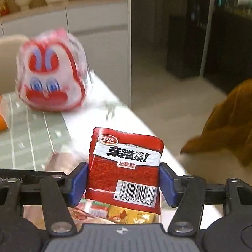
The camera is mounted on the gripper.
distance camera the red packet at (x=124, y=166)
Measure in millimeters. From the lens, the red packet at (x=124, y=166) is about 131 millimeters away.
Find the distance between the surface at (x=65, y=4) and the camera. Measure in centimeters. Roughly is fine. From the viewpoint of this photo, the surface at (x=65, y=4) is 113 centimeters away.
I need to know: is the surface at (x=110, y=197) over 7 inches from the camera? no
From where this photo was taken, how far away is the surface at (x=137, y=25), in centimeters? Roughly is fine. The surface at (x=137, y=25) lies at roughly 273 centimeters from the camera.
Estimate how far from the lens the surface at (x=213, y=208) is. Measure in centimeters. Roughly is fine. In this image, the depth of the surface at (x=213, y=208) is roughly 33 centimeters.
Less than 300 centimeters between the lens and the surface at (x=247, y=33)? yes
